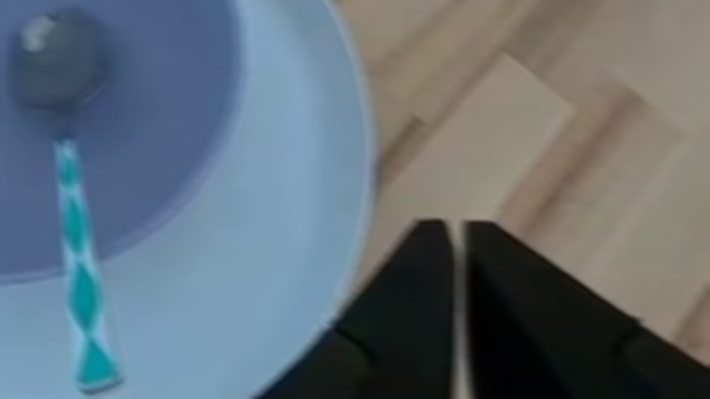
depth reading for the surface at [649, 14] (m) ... 0.39
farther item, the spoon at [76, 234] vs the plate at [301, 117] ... plate
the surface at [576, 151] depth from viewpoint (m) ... 0.37
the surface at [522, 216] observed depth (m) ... 0.37
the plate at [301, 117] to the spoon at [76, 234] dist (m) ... 0.12
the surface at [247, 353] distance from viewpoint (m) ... 0.33
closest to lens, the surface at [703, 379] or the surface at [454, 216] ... surface at [703, 379]
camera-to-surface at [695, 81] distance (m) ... 0.38
